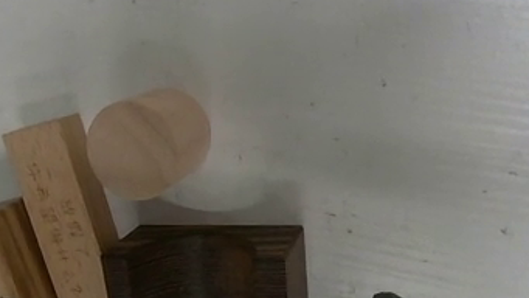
> Where is the pale cylinder relative to the flat light-tan block at [64, 218] in the image, left or right?
Right
> Which way, left or right, should the flat light-tan block at [64, 218] be dragged across the image to reach the dark arch block at [203, 280]?
Right
> Which direction in the image, down or up, should the pale cylinder be moved toward the dark arch block at [203, 280]?
Down
> To reach the pale cylinder in this image, which way should the flat light-tan block at [64, 218] go vertically?
Up
> Is the pale cylinder narrower than 4 cm or not? True or false?
True
